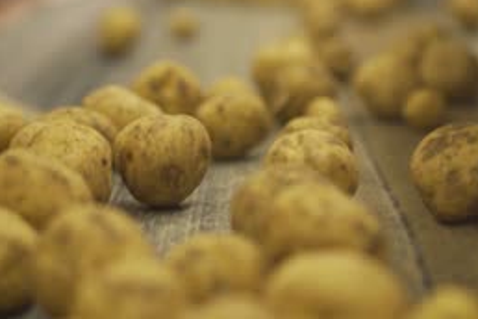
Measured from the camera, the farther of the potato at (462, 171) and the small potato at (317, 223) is the potato.
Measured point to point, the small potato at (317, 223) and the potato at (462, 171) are 6.1 inches apart.
